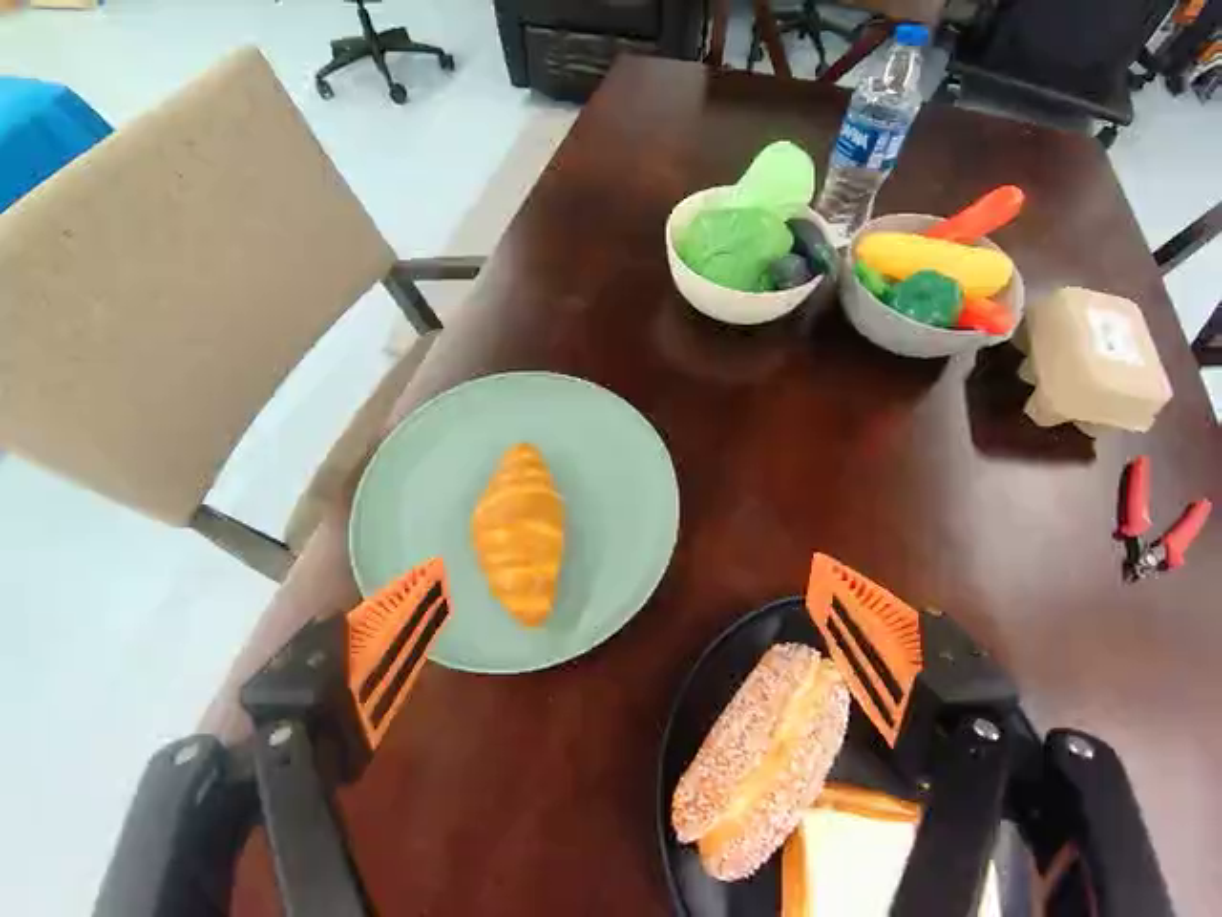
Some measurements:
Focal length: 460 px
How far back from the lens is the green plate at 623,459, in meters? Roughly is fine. Roughly 0.40 meters
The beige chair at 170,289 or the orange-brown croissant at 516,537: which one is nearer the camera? The orange-brown croissant
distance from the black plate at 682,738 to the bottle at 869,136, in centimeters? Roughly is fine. Roughly 57 centimeters
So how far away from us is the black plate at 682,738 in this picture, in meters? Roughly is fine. Roughly 0.30 meters
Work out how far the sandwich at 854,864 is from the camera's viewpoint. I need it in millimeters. Roughly 242 millimeters
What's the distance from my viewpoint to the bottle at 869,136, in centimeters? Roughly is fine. Roughly 45 centimeters
